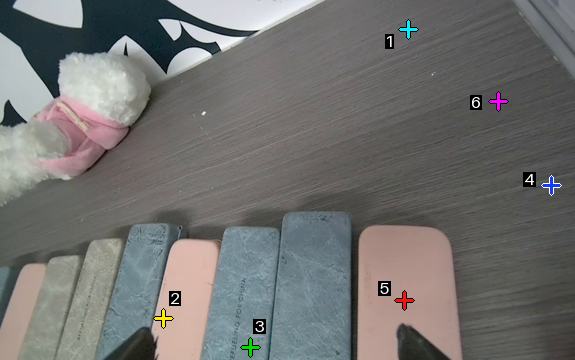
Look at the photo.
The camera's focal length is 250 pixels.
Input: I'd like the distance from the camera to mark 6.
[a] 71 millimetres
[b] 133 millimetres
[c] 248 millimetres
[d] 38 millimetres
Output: c
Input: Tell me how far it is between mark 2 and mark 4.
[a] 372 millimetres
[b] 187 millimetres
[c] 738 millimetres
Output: a
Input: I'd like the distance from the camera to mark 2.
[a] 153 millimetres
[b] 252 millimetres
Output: b
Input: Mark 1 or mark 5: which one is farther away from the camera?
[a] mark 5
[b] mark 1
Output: b
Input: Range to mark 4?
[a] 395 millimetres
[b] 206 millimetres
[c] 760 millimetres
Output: b
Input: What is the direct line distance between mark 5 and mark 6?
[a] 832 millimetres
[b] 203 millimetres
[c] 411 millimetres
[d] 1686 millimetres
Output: b
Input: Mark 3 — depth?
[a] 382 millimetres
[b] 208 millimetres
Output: b
